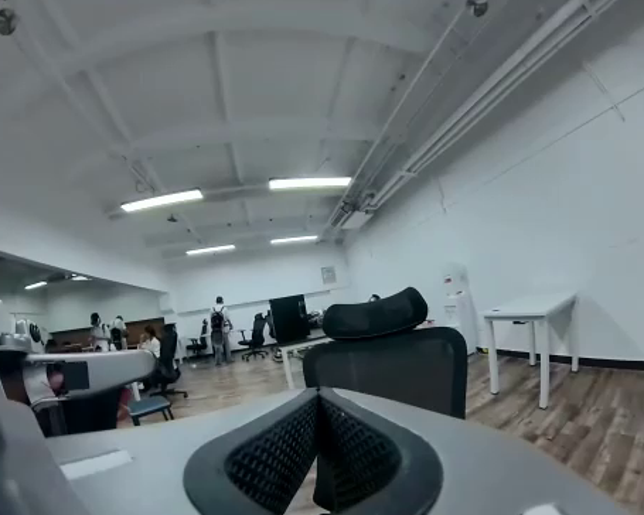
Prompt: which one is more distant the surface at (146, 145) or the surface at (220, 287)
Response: the surface at (220, 287)

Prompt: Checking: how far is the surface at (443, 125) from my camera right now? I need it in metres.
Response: 2.12 meters

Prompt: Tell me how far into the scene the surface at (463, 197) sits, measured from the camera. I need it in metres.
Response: 2.63 meters

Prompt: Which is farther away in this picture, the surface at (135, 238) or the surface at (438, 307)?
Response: the surface at (135, 238)

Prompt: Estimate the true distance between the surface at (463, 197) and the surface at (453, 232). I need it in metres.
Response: 0.53 meters

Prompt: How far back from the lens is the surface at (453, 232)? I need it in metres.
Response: 2.86 meters

